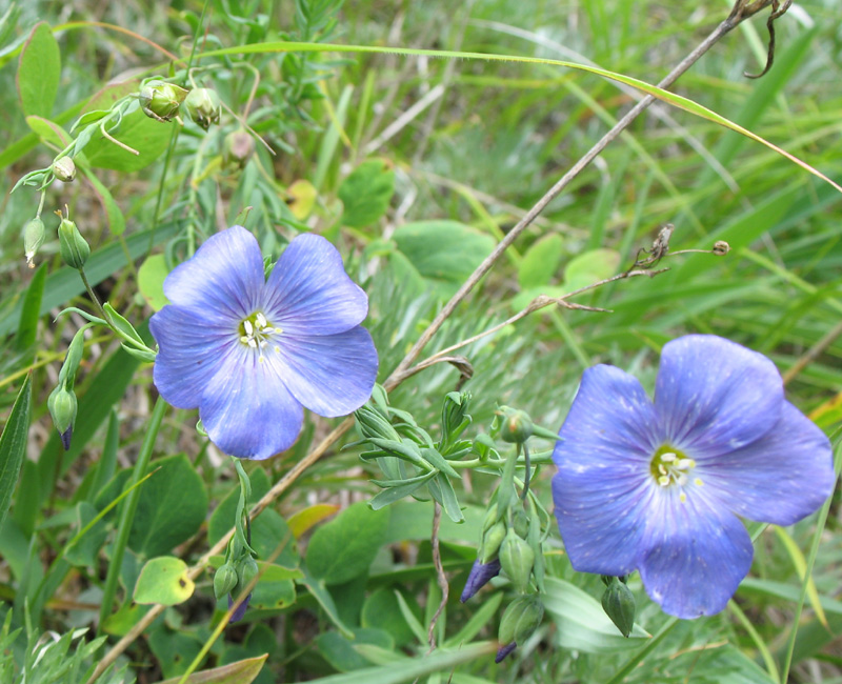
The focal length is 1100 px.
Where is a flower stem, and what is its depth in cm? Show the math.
Pixel: (129, 513)
Edges: (100, 632), (159, 397)
Apparent size = sqrt((159 - 100)**2 + (632 - 397)**2) = 242 px
True size ~ 3.5 cm
Depth = focal length * true size / apparent size = 1100 * 3.5 / 242 = 15.9 cm
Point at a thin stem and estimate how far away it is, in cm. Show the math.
Pixel: (557, 193)
Edges: (383, 385), (740, 3)
Apparent size = sqrt((740 - 383)**2 + (385 - 3)**2) = 523 px
True size ~ 7.7 cm
Depth = focal length * true size / apparent size = 1100 * 7.7 / 523 = 16.2 cm
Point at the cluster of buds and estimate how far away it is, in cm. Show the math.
Pixel: (512, 544)
Edges: (501, 660), (514, 409)
Apparent size = sqrt((514 - 501)**2 + (660 - 409)**2) = 251 px
True size ~ 3.1 cm
Depth = focal length * true size / apparent size = 1100 * 3.1 / 251 = 13.6 cm
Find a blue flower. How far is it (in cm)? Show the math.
Pixel: (685, 471)
Edges: (567, 551), (786, 402)
Apparent size = sqrt((786 - 567)**2 + (551 - 402)**2) = 265 px
True size ~ 3.2 cm
Depth = focal length * true size / apparent size = 1100 * 3.2 / 265 = 13.3 cm
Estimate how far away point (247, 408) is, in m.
0.141
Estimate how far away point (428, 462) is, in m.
0.142
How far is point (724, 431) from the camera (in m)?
0.136
